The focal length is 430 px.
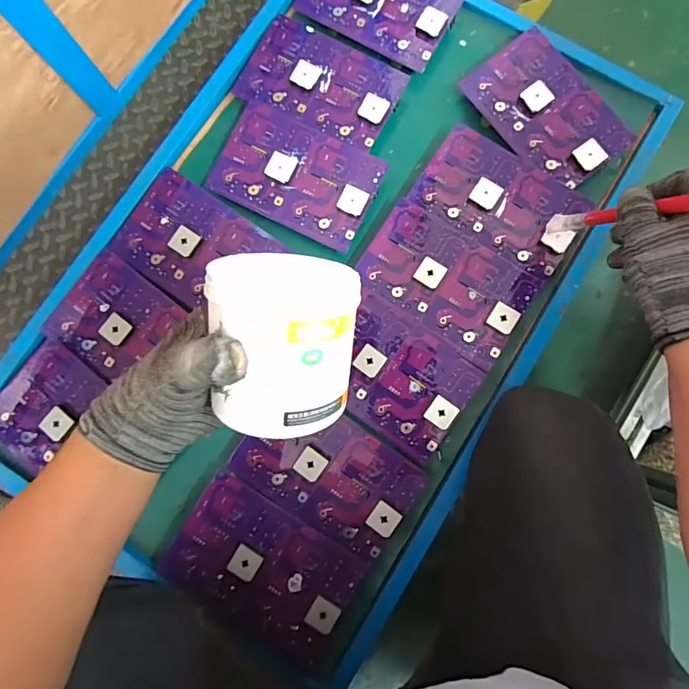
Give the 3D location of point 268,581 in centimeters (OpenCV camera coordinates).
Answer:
(-8.0, 25.8, 50.0)

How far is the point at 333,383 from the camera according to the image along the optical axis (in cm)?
27.5

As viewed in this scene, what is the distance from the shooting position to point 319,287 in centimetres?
27.9

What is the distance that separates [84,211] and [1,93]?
53.5cm

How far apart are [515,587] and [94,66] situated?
2.034 ft

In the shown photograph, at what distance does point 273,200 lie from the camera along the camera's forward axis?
1.770 feet

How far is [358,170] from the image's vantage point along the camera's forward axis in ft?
1.73

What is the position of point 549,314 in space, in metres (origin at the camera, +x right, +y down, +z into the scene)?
(0.249, -0.037, 0.503)

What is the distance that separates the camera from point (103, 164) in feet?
2.76

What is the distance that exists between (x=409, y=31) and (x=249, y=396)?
0.54 metres

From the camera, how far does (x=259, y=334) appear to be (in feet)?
0.84

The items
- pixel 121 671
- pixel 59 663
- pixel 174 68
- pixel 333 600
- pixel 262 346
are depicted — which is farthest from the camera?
pixel 174 68

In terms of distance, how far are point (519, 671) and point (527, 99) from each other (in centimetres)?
58.7

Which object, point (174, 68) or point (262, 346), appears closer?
point (262, 346)

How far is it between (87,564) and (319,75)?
55.9 centimetres

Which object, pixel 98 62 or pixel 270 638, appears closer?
pixel 98 62

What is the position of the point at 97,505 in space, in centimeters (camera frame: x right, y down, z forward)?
(-15.2, 9.9, 28.9)

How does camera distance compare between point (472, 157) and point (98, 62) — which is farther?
point (472, 157)

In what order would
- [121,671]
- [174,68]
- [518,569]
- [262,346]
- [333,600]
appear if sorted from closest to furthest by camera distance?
1. [262,346]
2. [121,671]
3. [518,569]
4. [333,600]
5. [174,68]

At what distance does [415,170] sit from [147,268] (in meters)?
0.36

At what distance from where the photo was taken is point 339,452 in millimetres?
500

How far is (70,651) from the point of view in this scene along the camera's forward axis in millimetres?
295

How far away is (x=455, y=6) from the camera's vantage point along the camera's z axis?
0.54m
